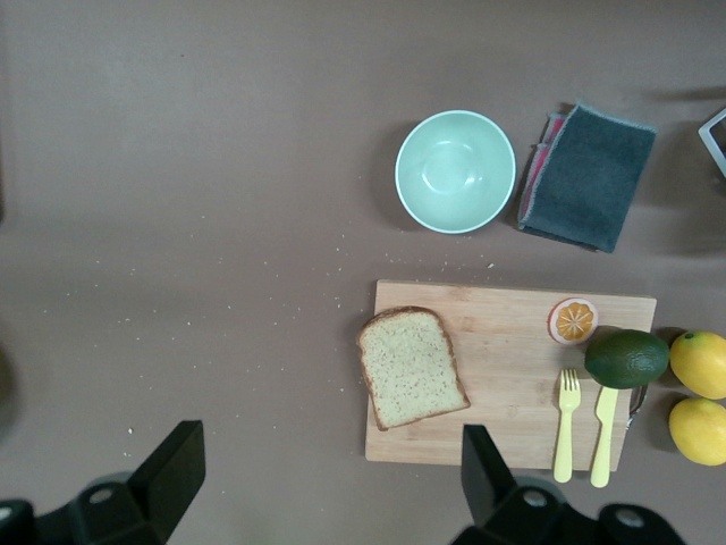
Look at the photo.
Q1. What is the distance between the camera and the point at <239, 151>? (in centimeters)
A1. 48.2 cm, roughly.

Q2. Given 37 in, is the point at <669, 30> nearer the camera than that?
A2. yep

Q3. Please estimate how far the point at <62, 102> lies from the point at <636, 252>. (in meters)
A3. That's roughly 0.665 m.

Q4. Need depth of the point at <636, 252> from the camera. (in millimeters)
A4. The point at <636, 252> sits about 508 mm away.

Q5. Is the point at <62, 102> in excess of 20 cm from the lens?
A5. yep

